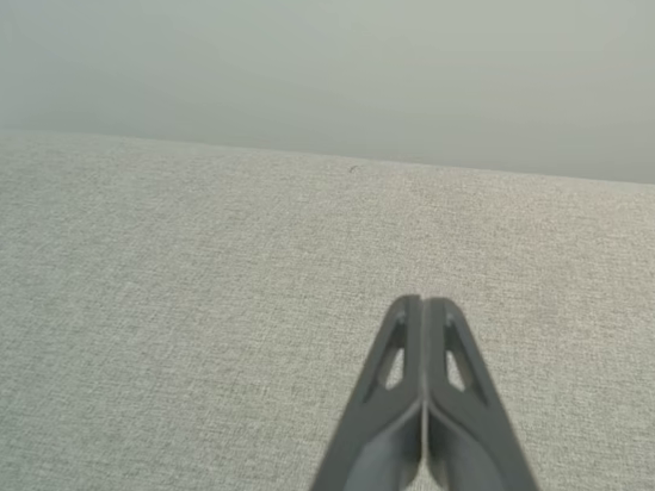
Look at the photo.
**Question:** What's the z-distance of point column 439, row 184 from the camera (m)?
**Answer:** 0.440 m

**Question:** What depth does the camera see point column 593, row 409 at (m)?
**Answer:** 0.255 m

**Question:** Which lies at the greater depth: point column 35, row 309 or point column 617, row 101?
**Answer:** point column 617, row 101

**Question:** What is the depth value of point column 536, row 422 (m)?
**Answer:** 0.251 m

**Question:** Tell me which of point column 582, row 51 and point column 91, row 48 sits nearer to the lens.
**Answer:** point column 582, row 51

